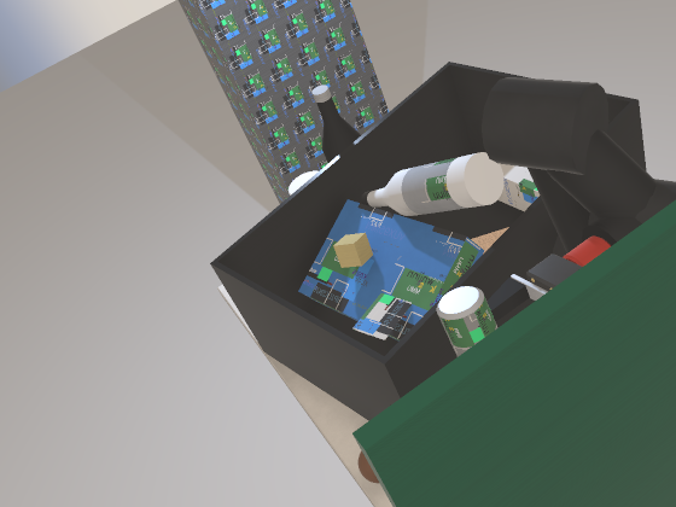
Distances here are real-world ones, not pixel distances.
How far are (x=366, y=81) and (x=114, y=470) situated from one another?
1474mm

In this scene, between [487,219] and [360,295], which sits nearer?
[360,295]

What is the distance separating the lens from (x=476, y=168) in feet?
3.661

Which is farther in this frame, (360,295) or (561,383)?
(360,295)

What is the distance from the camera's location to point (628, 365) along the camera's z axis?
699 millimetres

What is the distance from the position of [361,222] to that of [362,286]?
12.4 cm

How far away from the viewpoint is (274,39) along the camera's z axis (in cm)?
245.2

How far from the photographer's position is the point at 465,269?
3.895ft

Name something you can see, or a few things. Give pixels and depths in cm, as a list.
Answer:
- card [382,316]: 117.1 cm
- box [392,266]: 124.6 cm
- bottle [441,186]: 114.8 cm
- block [353,250]: 125.1 cm

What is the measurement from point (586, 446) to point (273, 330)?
25.06 inches

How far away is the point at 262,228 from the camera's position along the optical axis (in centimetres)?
130.9

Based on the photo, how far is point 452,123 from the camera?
1.538 m

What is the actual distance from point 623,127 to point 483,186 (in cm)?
27.1

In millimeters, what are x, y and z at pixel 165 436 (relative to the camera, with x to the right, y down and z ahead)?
(-530, 565, 2512)

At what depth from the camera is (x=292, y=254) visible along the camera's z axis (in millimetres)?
1370

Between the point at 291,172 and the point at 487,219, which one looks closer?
the point at 487,219

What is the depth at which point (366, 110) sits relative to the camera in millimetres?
2728

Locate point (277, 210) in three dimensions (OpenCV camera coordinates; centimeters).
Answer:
(-10.0, -7.1, 131.9)
